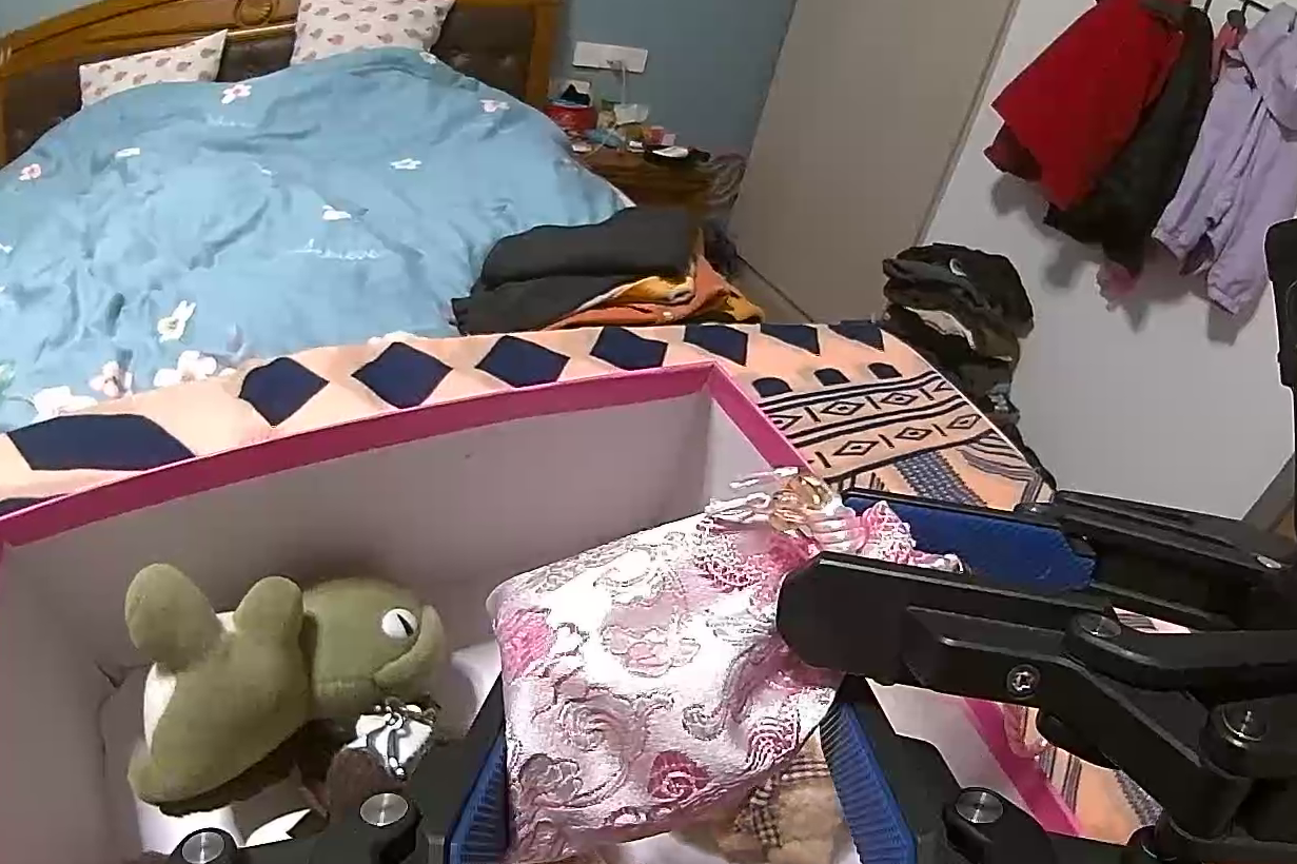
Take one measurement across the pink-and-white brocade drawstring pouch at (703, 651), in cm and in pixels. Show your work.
Physical span ≈ 4.9 cm
Edges: (653, 529), (759, 786)
Span in pixels = √((759 − 653)² + (786 − 529)²) = 278 px
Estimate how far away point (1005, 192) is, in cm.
137.3
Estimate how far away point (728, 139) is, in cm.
208.0
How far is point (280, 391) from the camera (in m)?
0.336
